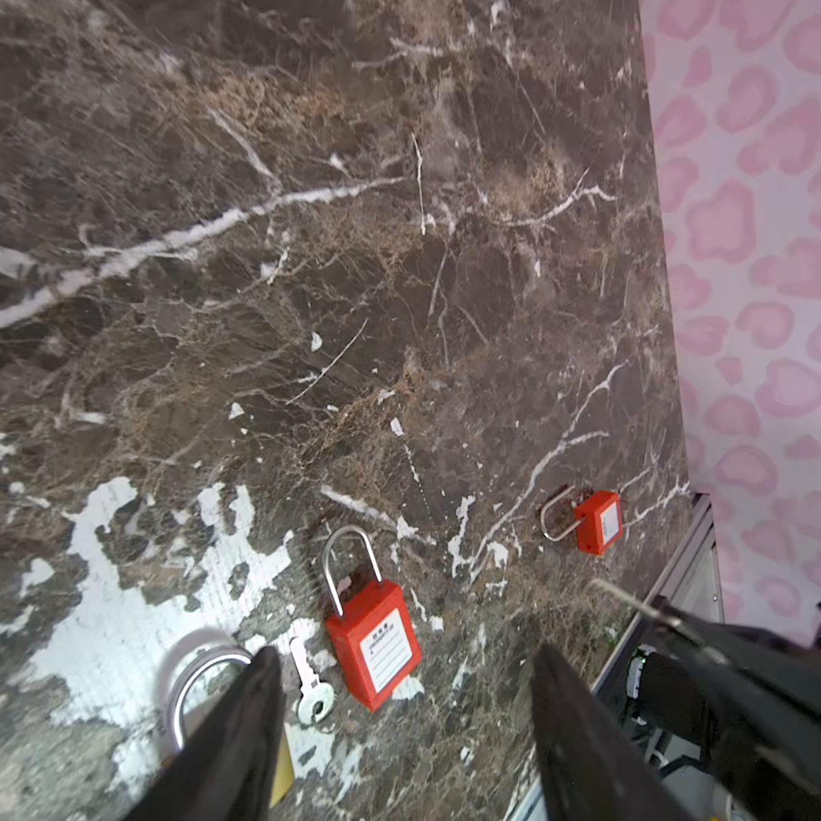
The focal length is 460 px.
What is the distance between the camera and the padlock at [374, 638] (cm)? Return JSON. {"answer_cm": 23.6}
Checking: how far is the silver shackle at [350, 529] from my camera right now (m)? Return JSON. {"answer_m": 0.238}
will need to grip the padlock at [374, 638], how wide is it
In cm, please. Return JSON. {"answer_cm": 4.2}
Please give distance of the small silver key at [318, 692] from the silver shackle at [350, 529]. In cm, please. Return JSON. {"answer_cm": 7.8}
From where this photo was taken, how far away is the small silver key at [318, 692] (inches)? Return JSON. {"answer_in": 9.2}
